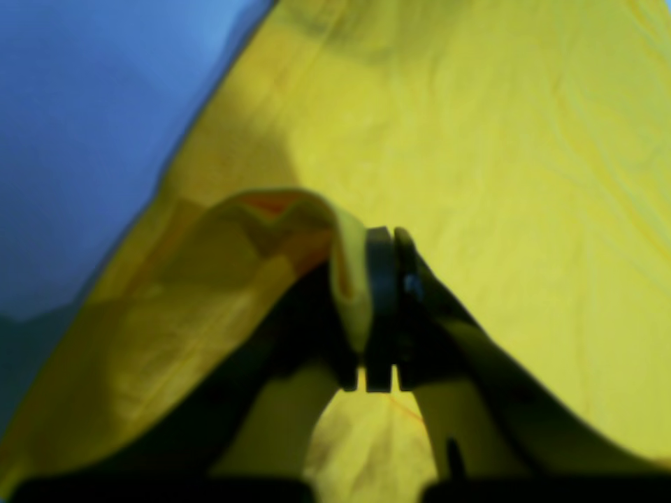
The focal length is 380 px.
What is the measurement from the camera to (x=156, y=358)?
110mm

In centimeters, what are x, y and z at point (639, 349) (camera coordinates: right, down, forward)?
(20.3, 6.6, 23.4)

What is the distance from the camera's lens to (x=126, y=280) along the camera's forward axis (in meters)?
0.115

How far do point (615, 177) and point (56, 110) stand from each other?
0.895 ft

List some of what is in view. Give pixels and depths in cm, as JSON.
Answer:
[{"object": "T-shirt", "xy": [546, 209], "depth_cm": 19.4}]

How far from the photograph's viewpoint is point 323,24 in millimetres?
143

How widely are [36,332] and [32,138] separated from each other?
5.2cm

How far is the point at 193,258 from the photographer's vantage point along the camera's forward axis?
0.114m

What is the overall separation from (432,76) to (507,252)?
90 millimetres

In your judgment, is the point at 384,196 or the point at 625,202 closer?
the point at 384,196

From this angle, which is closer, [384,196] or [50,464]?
[50,464]

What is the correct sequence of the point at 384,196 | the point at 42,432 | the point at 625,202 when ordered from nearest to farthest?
1. the point at 42,432
2. the point at 384,196
3. the point at 625,202

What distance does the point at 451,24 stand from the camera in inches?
6.61

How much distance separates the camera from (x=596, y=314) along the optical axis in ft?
0.699

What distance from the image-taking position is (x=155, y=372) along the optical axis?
11.0 cm

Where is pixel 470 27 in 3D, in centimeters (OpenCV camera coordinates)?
(6.3, -10.5, 17.3)

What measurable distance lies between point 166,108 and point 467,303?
140 millimetres

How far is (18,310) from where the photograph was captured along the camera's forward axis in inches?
4.16
